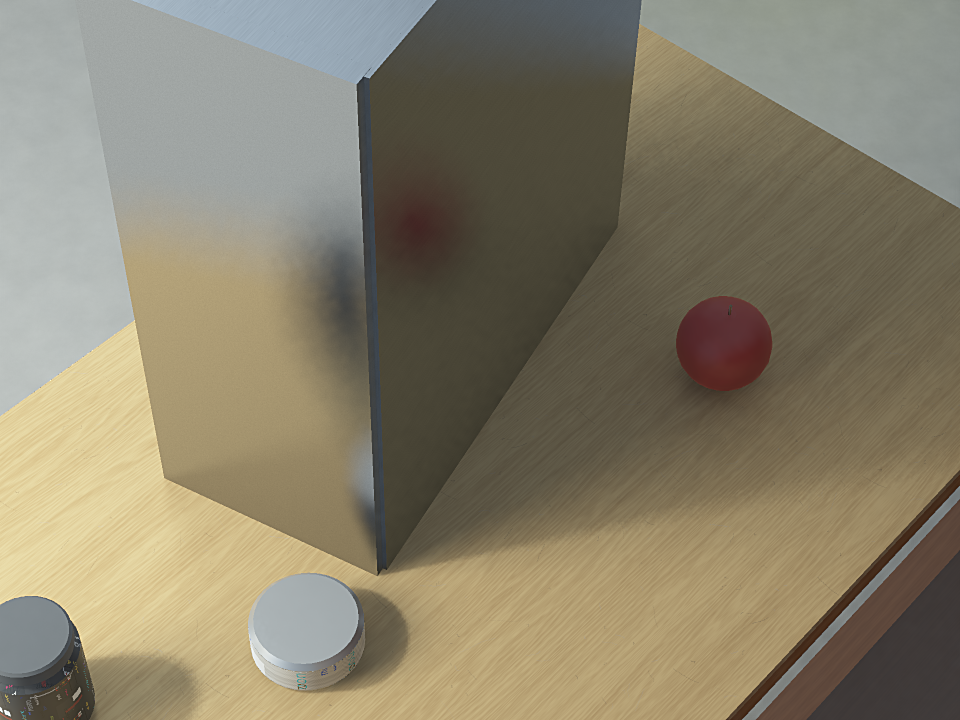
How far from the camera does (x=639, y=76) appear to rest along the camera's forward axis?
5.930ft

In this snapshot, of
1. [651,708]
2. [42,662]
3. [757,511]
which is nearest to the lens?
[42,662]

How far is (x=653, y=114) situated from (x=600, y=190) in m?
0.224

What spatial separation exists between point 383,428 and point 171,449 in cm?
22.7

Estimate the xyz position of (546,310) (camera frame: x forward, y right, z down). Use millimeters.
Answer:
(1566, 56, -42)

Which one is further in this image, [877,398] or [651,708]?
[877,398]

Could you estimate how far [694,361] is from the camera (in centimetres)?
151.6

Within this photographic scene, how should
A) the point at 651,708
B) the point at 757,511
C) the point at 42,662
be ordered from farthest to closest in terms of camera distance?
the point at 757,511
the point at 651,708
the point at 42,662

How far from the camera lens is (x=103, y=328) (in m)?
2.532

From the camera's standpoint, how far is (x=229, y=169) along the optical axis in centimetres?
116.1

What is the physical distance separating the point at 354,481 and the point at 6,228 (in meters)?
1.454

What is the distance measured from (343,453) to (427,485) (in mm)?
134

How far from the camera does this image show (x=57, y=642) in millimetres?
1270

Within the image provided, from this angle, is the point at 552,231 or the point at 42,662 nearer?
the point at 42,662

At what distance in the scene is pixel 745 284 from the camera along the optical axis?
1.633 metres

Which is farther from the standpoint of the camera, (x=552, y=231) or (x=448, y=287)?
(x=552, y=231)

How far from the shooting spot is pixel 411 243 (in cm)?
121.4

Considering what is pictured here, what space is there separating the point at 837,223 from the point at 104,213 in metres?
1.316

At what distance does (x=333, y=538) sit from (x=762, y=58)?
170.9cm

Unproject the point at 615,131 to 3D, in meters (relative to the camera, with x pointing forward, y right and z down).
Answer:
(1.551, 0.113, -0.190)

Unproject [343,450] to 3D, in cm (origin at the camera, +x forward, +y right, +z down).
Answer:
(132.6, -9.7, 6.4)

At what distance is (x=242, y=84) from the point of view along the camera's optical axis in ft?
3.599

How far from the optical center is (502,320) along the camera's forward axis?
146.2cm
